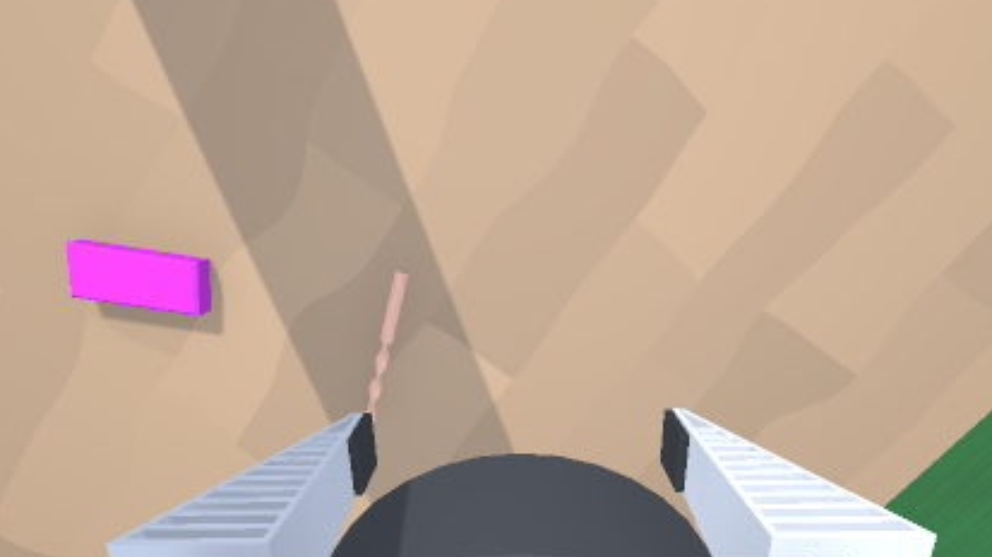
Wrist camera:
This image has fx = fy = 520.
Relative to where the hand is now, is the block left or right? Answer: Left.
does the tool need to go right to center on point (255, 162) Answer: No.
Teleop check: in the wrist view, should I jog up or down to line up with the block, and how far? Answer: Up by 31 millimeters.
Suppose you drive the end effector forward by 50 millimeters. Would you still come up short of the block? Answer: Yes.
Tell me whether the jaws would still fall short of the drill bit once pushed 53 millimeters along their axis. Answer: Yes.
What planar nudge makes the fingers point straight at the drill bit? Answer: Left by 60 millimeters; up by 2 millimeters.
